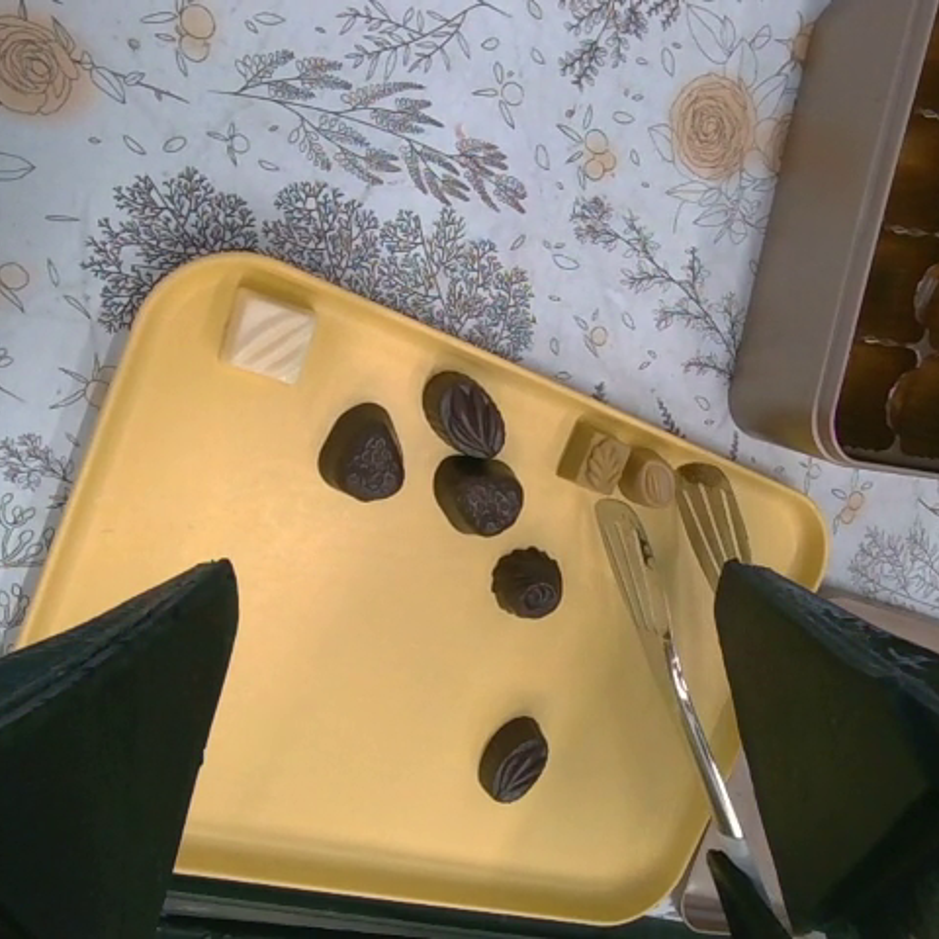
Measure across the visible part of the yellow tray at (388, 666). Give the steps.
Actual size: about 22.4 cm
Endpoints: (286, 885), (514, 366)
Size in pixels = sqrt((514 - 286)^2 + (885 - 366)^2) = 567 px
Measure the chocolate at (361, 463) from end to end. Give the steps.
Actual size: about 3.1 cm
Endpoints: (344, 416), (374, 499)
Size in pixels = sqrt((374 - 344)^2 + (499 - 416)^2) = 88 px
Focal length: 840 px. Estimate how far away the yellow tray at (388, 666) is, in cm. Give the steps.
Distance = focal length * actual size / size in pixels = 840 * 22.4 / 567 = 33.2 cm
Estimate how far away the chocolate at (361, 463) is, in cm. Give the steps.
Distance = focal length * actual size / size in pixels = 840 * 3.1 / 88 = 29.6 cm
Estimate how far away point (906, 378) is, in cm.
33.9
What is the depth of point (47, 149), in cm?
25.3
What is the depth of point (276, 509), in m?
0.302
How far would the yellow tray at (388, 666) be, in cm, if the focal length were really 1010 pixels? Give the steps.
Distance = focal length * actual size / size in pixels = 1010 * 22.4 / 567 = 39.9 cm
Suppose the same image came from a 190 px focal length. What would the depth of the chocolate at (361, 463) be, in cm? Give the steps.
Distance = focal length * actual size / size in pixels = 190 * 3.1 / 88 = 6.7 cm
